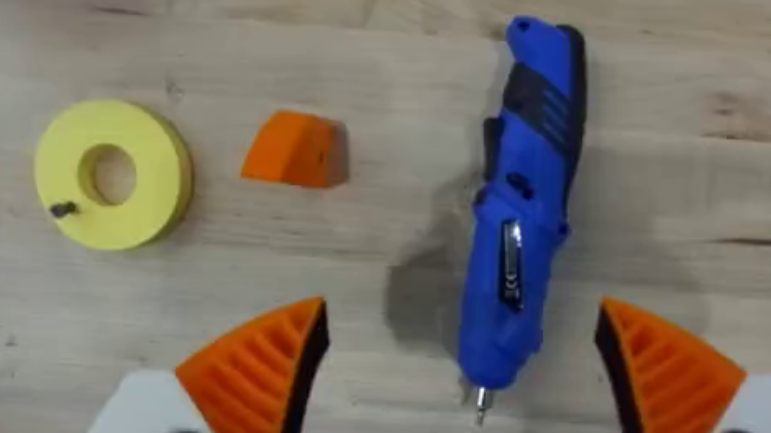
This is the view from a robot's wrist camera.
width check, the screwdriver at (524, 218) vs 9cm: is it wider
No.
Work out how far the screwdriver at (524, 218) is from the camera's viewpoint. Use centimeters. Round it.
32cm.
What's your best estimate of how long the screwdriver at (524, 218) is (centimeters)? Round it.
22cm.
